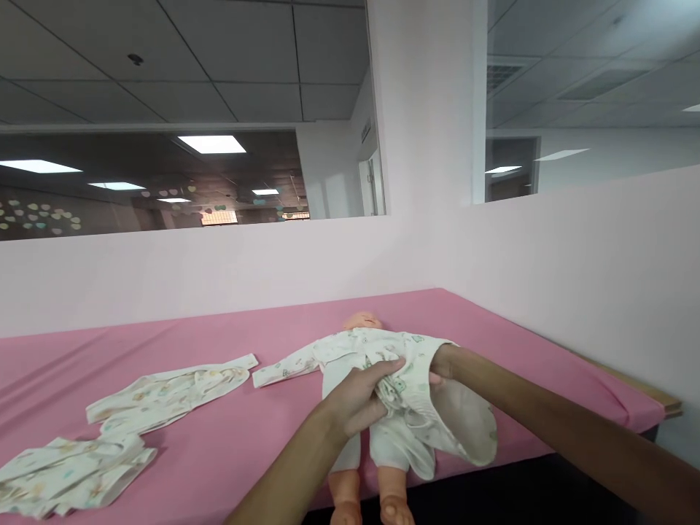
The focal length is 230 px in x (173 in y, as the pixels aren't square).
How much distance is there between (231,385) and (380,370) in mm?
464

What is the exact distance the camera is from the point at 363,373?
10.86 inches

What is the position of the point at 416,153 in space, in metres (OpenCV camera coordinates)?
(0.258, -0.554, 0.891)

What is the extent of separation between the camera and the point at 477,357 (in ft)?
1.003

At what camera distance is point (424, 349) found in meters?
0.304

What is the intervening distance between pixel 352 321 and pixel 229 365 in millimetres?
344

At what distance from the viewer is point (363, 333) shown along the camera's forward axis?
55.8 cm

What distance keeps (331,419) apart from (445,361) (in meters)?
0.166

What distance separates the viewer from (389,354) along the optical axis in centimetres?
30.1

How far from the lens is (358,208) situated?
226.6 centimetres

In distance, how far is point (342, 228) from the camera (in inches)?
41.03

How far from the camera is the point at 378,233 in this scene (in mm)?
1028

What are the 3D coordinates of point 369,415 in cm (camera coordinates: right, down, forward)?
(2.4, 24.1, 27.7)

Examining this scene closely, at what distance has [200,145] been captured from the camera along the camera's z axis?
7.920 feet

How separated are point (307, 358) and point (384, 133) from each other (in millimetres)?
1085

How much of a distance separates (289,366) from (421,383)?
0.392m

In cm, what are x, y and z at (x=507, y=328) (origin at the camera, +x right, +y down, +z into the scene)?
(44.6, 24.8, 65.8)

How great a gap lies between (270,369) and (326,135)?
2.346 metres
